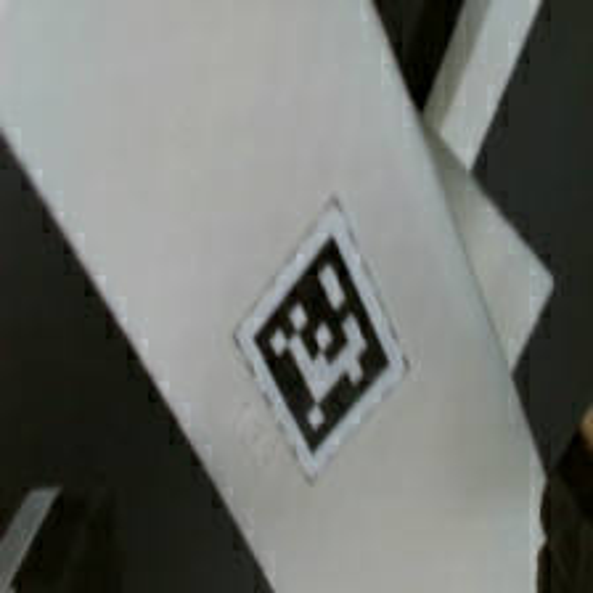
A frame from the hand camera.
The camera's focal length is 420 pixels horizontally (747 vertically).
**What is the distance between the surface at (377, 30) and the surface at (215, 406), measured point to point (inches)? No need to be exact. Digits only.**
2

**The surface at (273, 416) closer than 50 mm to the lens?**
no

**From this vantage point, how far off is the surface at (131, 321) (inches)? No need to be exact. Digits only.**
3

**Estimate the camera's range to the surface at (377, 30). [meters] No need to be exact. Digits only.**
0.07

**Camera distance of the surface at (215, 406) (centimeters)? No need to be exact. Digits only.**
9

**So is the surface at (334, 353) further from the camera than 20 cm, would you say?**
no

